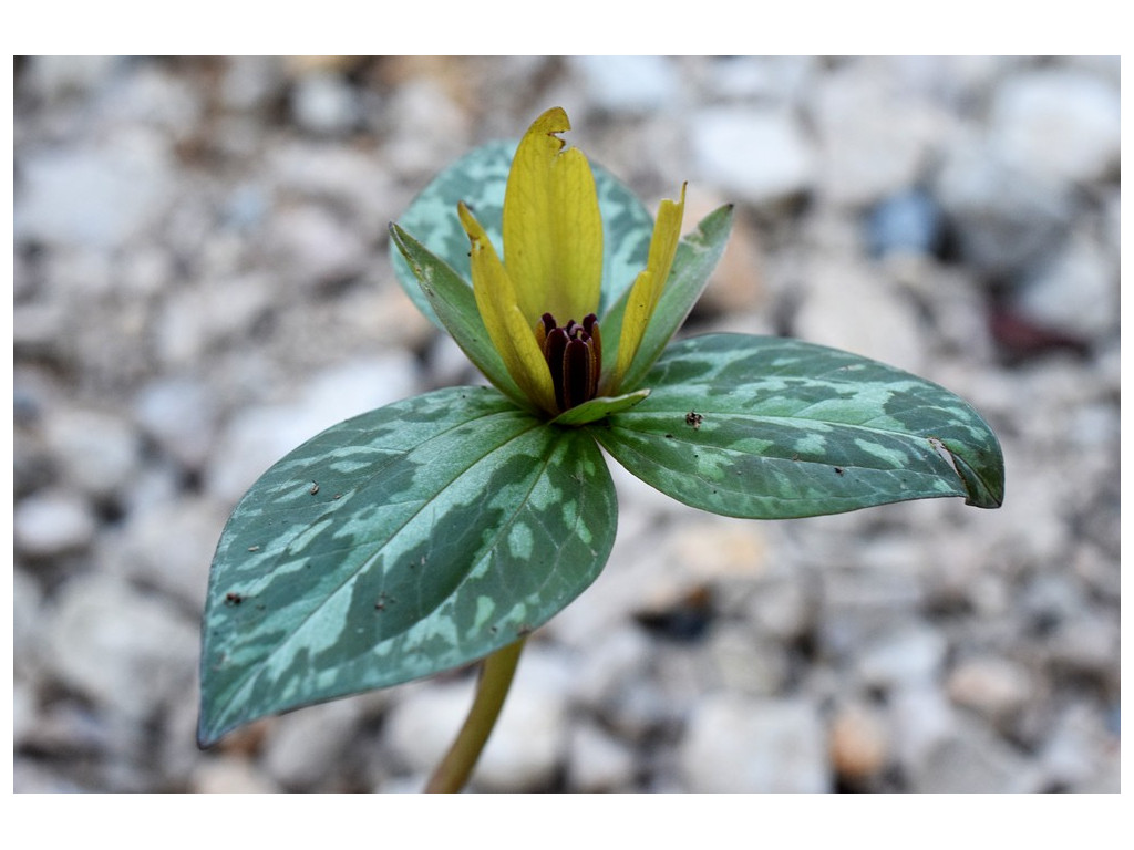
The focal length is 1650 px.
The overall length of the yellow flower works out to 5 cm.
The depth of the trillium plant is 25 cm.
Relative to the camera, the yellow petal at (552,226) sits at a depth of 26 cm.
